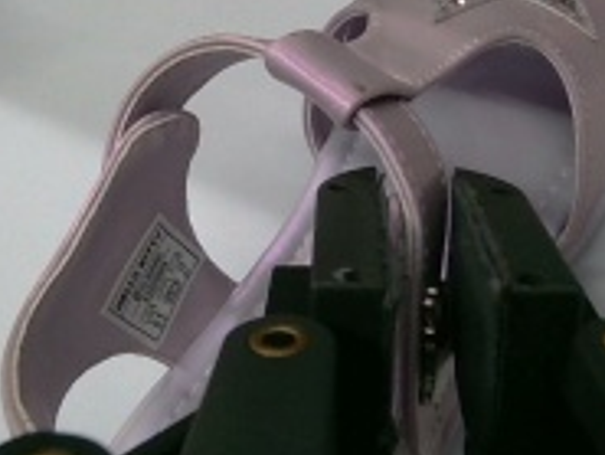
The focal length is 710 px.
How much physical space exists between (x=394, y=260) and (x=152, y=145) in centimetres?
5.4

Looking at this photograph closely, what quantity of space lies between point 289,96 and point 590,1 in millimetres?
96

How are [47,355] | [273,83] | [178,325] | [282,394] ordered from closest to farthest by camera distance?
1. [282,394]
2. [47,355]
3. [178,325]
4. [273,83]

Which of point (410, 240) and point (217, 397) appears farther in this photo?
point (410, 240)

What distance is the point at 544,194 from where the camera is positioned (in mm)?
157

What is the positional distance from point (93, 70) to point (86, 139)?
3.4 cm

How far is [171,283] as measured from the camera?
0.14 metres

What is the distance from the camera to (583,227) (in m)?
0.14

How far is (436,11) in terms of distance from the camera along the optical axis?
0.13m

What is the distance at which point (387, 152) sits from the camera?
3.65 inches

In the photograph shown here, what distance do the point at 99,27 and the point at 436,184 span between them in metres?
0.21

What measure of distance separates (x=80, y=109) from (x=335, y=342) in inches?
7.99

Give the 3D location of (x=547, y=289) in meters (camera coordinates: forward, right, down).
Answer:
(0.071, 0.025, 0.006)

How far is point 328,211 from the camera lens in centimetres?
9.1

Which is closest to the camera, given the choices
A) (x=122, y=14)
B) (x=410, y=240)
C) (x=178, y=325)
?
(x=410, y=240)

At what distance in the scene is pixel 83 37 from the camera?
0.27 m

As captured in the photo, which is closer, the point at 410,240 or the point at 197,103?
the point at 410,240

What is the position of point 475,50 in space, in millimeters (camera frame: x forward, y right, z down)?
(118, 30, -30)

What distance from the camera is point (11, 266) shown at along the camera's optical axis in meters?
0.23

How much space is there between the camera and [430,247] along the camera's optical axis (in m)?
0.09

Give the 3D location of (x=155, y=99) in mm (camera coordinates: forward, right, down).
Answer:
(126, -26, -23)

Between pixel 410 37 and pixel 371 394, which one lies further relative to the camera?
pixel 410 37

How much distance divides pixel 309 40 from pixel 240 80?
11.7 centimetres
